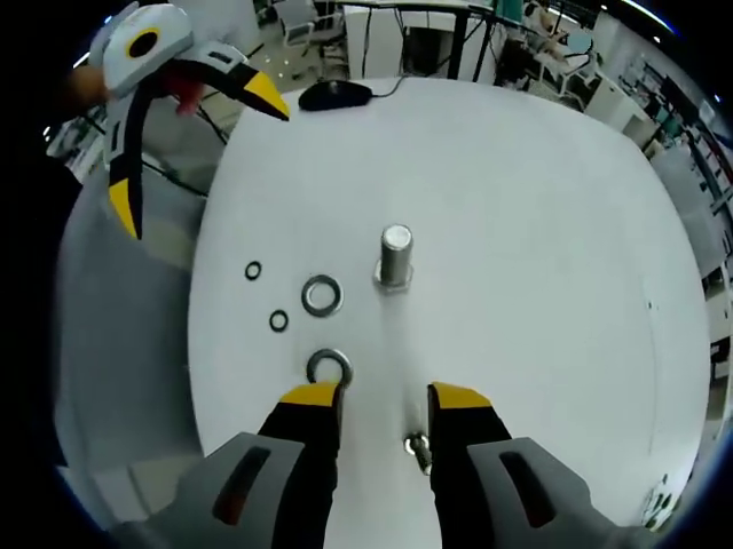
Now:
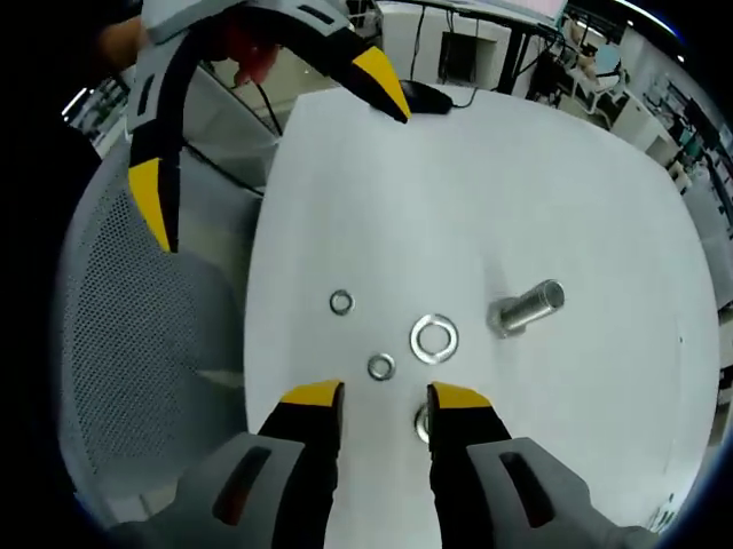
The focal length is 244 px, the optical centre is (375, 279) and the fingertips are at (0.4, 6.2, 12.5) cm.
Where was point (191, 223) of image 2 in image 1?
[149, 225]
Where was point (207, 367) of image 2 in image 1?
[166, 341]
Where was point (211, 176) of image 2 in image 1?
[163, 187]
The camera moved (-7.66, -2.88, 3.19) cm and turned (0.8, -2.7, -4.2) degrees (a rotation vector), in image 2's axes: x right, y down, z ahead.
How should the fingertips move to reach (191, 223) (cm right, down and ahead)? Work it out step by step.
In image 1: (149, 225)
Lens distortion: too large to triangulate
Estimated depth ~ 15.7 cm
Right of the camera ~ -15.4 cm
Down from the camera ~ -4.7 cm
From the fingertips = (right, down, depth) - fingertips = (-15.4, -4.7, 15.7) - (0.4, 6.2, 12.5) = (-15.8, -10.9, 3.2) cm
Would the fingertips close on that exact spot? no
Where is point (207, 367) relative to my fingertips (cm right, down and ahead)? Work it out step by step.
In image 1: (166, 341)
Lens distortion: too large to triangulate
Estimated depth ~ 15.5 cm
Right of the camera ~ -13.7 cm
Down from the camera ~ 7.2 cm
From the fingertips = (right, down, depth) - fingertips = (-13.7, 7.2, 15.5) - (0.4, 6.2, 12.5) = (-14.1, 1.0, 3.0) cm
Would the fingertips close on that exact spot? no
